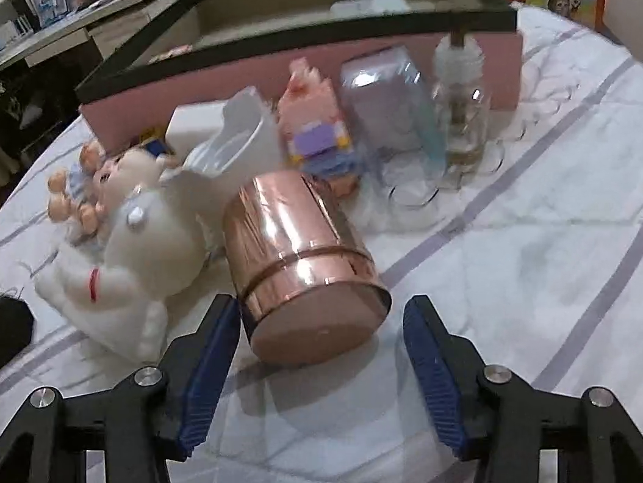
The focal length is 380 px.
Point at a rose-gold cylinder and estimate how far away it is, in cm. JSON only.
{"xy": [312, 291], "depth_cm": 9.5}
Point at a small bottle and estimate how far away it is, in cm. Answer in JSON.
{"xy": [460, 98], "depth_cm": 15.0}
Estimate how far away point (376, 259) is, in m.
0.142
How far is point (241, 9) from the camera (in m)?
0.374
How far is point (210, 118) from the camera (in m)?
0.176
